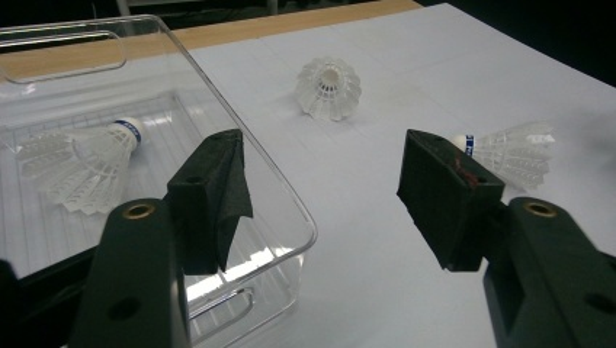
quick check: pixel (345, 199) or pixel (339, 57) closer to cam?

pixel (345, 199)

In this picture, how far from the camera is pixel (240, 113) (cm)? Number only.

31.4

Of pixel (362, 302) and pixel (61, 32), which lies nearer to the camera?

pixel (362, 302)

Estimate how far from the lens pixel (144, 64) is. In cm, please. Number only.

35.4

If you stretched a string from pixel (362, 302) straight to pixel (240, 113), how long would it be (cm)? Number only.

20.8

